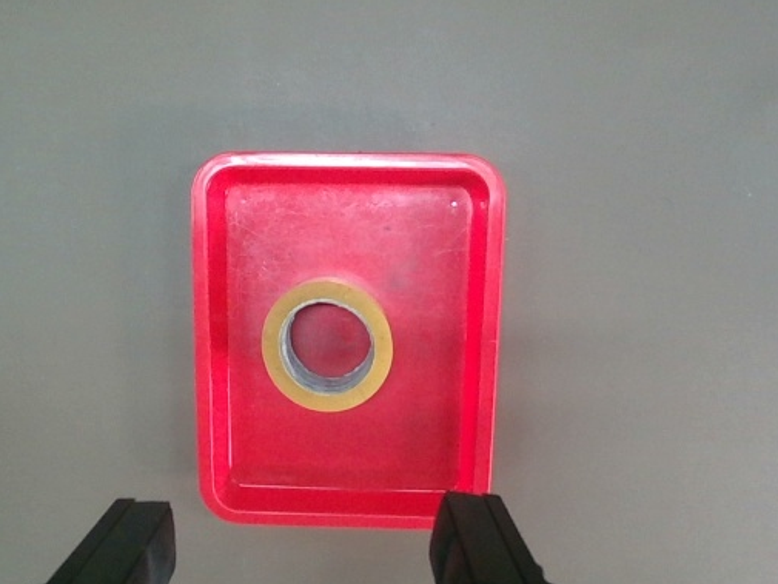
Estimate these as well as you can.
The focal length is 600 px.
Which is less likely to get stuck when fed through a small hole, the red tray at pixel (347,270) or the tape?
The tape

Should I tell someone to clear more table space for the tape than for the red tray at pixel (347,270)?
No

